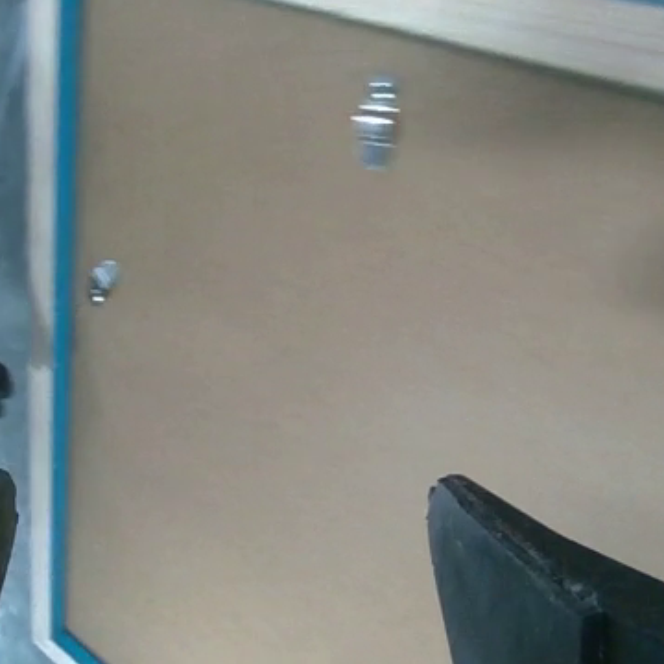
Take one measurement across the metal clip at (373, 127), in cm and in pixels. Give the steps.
Physical size ≈ 2.2 cm
Opposite edges: (369, 166), (380, 78)
Size in pixels = √((380 - 369)² + (166 - 78)²) = 89 px
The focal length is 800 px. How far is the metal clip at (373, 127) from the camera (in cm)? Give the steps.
Distance from the camera = focal length · physical size / size in pixels = 800 · 2.2 / 89 = 19.8 cm
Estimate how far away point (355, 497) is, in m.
0.262
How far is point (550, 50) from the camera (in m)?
0.177
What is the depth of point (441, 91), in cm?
19.8
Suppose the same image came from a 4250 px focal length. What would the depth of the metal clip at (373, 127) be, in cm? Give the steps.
Distance from the camera = focal length · physical size / size in pixels = 4250 · 2.2 / 89 = 105.1 cm
